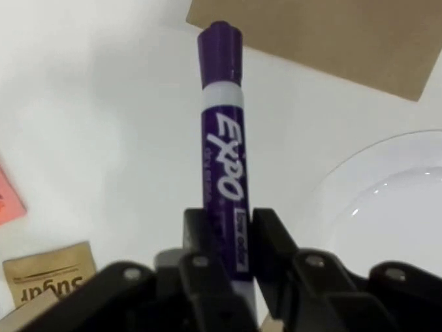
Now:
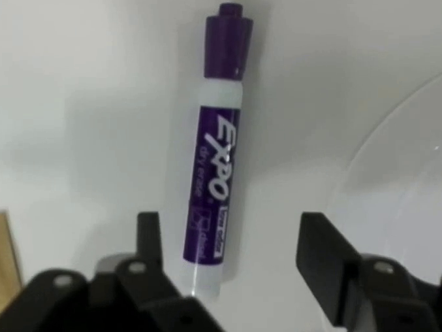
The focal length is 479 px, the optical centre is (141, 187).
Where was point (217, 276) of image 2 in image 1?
hidden
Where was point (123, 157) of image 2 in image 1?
[161, 207]
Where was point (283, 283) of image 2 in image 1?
hidden
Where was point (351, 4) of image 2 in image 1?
[301, 113]
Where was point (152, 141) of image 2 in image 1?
[179, 197]
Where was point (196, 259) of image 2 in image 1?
hidden
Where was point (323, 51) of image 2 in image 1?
[284, 141]
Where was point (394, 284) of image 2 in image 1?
on the gripper
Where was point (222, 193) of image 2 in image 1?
moved
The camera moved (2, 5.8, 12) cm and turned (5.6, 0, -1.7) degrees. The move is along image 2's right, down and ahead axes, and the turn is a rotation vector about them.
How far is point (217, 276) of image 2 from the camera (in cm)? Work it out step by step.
Same point in image 1: hidden, so can't triangulate
Depth ~ 20.0 cm
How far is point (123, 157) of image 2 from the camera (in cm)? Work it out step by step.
Same point in image 1: (161, 207)
Lens distortion: small
With the camera's turn undone = (161, 207) rotated by (-5.6, 0, 1.7) degrees = (160, 255)
Shift in y = 255 - 157 = 98 px
Pixels from centre = 255 - 187 = 68 px
Depth = (focal length * move down - pixels from centre * move ahead) / shift = (479 * 5.8 - 68 * 12) / 98 = (2778.2 - 816) / 98 = 1962.2 / 98 = 20.0 cm
